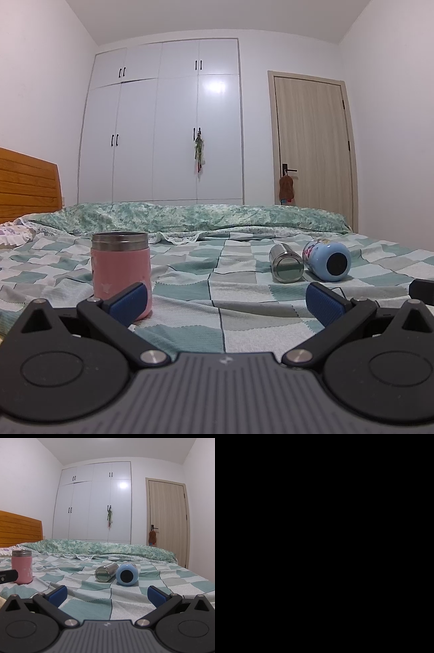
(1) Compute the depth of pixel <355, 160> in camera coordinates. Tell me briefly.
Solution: Estimated at 7.7 ft.
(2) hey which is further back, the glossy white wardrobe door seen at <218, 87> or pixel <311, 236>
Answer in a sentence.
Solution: The glossy white wardrobe door seen at <218, 87>, it's more distant.
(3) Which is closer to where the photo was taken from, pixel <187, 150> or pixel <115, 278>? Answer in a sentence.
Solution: Pixel <115, 278> is closer to the camera.
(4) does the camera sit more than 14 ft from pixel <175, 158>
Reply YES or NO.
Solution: NO
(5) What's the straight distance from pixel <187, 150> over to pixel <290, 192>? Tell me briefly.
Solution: About 3.5 ft.
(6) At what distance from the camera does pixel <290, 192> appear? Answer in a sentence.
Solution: I'd say 7.6 ft.
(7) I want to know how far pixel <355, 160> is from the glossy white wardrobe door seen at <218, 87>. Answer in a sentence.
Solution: My estimate is 5.4 ft.
